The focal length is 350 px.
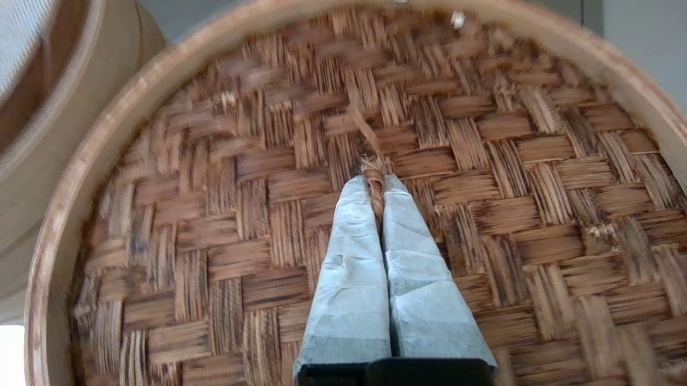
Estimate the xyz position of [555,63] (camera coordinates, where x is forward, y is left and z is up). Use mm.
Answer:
(158, -97, 60)

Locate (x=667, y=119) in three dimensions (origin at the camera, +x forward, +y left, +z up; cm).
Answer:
(13.6, -12.9, 3.0)

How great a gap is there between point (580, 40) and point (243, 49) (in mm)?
161

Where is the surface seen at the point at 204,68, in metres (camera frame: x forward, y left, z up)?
(0.176, 0.072, 0.064)

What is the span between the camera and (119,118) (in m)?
0.160

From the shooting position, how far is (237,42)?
178 millimetres

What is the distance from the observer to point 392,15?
0.583 ft

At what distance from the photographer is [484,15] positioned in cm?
16.5

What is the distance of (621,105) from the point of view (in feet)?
0.480

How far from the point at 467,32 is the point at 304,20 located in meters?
0.083

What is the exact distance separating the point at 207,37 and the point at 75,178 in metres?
0.090

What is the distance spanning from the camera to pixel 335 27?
181 mm

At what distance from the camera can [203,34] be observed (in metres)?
0.174

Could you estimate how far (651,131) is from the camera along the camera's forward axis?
140mm

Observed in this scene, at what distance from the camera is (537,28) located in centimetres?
15.9
